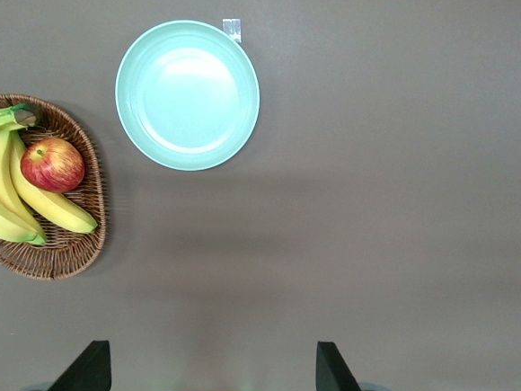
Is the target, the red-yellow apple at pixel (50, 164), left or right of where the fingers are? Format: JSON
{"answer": "left"}

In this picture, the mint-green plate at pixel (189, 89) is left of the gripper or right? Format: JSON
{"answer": "left"}

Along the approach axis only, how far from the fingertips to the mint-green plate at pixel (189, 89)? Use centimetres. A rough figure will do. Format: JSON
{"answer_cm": 35}

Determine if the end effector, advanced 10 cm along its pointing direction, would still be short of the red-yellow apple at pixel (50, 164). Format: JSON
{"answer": true}

